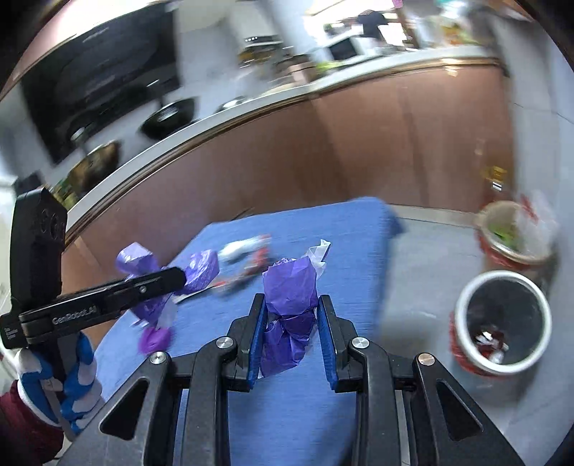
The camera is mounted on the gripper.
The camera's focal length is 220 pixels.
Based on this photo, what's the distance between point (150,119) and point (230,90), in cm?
75.4 centimeters or so.

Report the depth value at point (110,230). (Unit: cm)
Roughly 51.6 centimeters from the viewpoint.

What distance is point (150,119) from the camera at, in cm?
67.7 centimeters or so.

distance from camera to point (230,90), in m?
1.196 meters, roughly.

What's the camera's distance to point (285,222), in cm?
48.4 centimeters or so.

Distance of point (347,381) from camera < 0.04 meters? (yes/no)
No.

